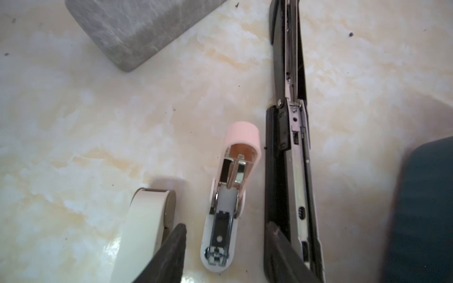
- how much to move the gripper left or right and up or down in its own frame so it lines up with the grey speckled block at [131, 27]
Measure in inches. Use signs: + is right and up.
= -3.1, 4.3
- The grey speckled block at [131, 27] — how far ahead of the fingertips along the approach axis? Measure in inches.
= 4.0
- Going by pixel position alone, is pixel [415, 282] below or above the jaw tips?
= below
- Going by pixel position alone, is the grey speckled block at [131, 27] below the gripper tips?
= no
